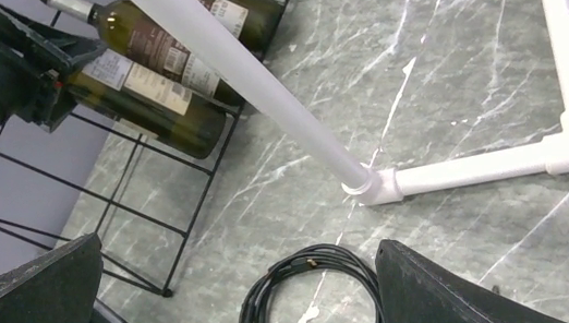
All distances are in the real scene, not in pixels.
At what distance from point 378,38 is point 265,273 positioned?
0.309 m

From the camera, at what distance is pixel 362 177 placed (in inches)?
17.70

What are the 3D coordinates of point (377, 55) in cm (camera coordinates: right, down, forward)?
(10.9, -12.5, 57.5)

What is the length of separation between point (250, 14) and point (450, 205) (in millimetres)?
348

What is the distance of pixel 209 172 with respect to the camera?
630 millimetres

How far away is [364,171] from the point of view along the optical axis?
45.0 cm

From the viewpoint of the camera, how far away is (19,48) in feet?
1.531

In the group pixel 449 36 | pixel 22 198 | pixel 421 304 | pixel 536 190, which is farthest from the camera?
pixel 22 198

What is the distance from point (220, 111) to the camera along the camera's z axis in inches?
23.95

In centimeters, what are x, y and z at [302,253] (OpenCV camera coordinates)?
(1.8, 9.8, 49.9)

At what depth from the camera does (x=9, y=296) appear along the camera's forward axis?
0.299 feet

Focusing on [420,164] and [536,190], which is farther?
[420,164]

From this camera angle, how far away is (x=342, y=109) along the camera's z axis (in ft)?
1.873

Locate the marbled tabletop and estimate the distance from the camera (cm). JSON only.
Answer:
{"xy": [493, 38], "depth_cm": 50.4}

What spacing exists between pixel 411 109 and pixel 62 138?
1.889ft

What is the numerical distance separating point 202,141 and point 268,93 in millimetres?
275

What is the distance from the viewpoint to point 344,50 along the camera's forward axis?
0.605m

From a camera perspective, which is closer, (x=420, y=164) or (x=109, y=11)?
(x=420, y=164)
